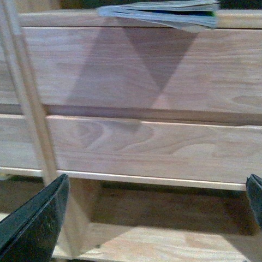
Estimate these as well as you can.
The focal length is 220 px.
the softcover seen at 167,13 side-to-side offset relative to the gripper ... Right by 1.1 inches
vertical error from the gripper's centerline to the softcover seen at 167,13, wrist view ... Up by 2.5 inches
